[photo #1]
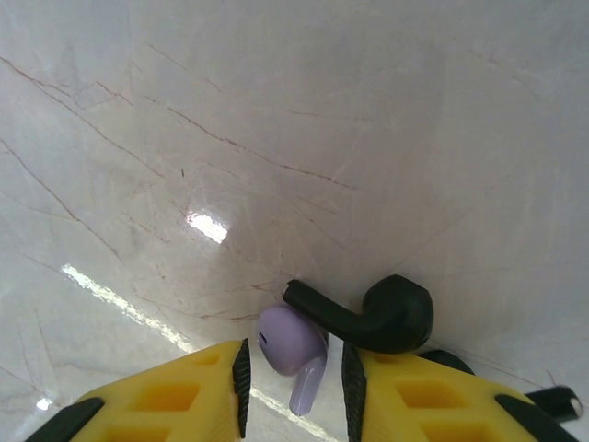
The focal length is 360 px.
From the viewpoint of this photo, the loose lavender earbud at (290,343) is 9 cm away.
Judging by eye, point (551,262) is 8 cm from the camera.
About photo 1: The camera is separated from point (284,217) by 8 cm.
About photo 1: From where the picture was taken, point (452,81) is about 7 cm away.
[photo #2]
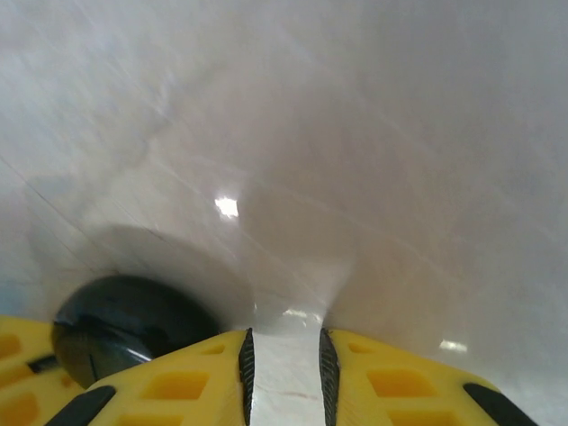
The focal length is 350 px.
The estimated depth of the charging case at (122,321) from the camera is 9 cm.
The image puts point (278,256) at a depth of 8 cm.
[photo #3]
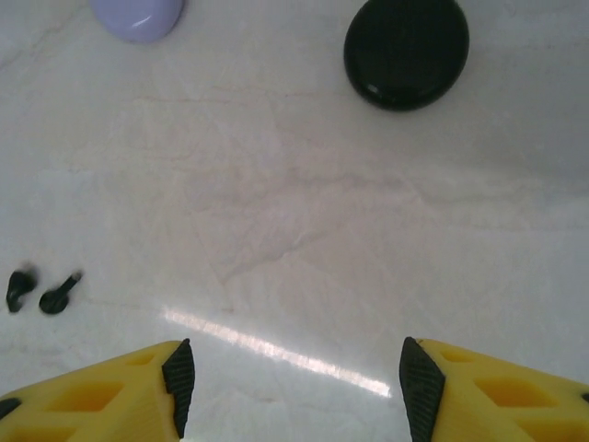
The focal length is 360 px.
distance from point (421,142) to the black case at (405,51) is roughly 4 cm
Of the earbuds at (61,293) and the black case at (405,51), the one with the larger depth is the earbuds.
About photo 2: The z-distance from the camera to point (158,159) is 8 cm.
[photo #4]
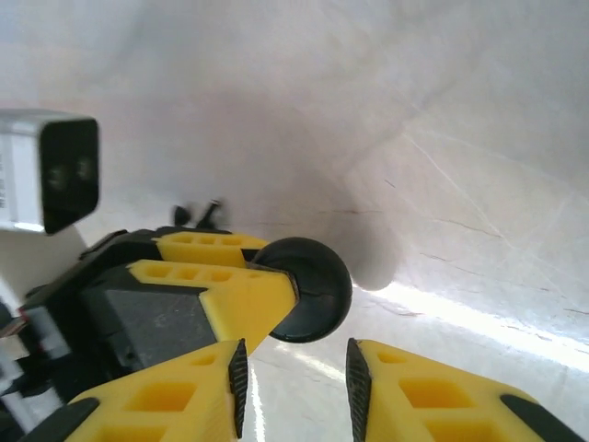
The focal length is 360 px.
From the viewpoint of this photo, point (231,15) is 19 cm away.
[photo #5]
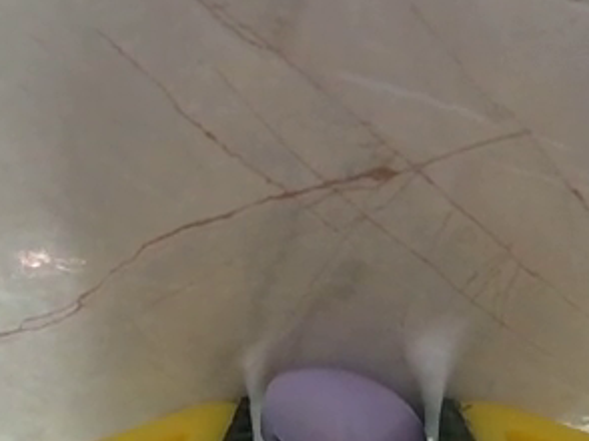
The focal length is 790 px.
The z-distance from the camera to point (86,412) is 10 cm.
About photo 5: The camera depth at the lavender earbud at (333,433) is 9 cm.
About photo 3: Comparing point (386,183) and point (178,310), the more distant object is point (178,310).
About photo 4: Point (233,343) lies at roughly 8 cm from the camera.
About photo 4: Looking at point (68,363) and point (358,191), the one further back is point (358,191).
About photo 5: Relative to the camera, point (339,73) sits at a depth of 7 cm.
